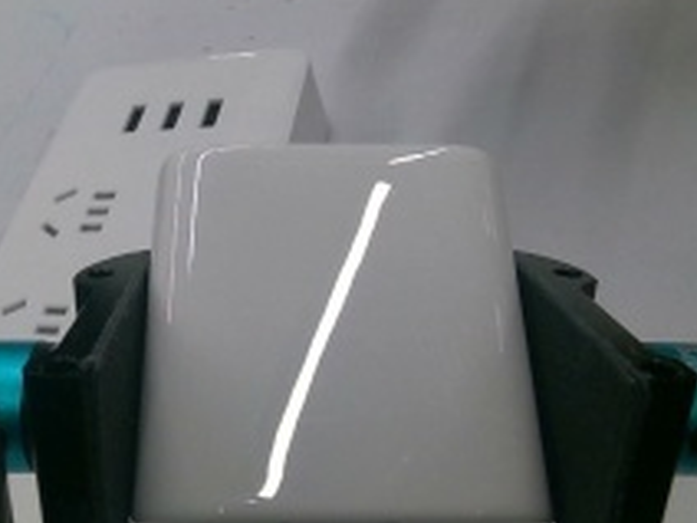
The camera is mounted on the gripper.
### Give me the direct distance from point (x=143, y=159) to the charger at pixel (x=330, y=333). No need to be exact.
approximately 16 centimeters

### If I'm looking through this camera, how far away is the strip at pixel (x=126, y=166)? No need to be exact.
approximately 22 centimeters

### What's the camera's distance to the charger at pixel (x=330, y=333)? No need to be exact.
approximately 8 centimeters

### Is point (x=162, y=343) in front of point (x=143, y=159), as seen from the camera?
yes

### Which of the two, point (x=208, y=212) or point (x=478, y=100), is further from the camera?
point (x=478, y=100)

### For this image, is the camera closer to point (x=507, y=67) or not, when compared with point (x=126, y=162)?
no

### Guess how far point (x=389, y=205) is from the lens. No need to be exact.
approximately 9 centimeters

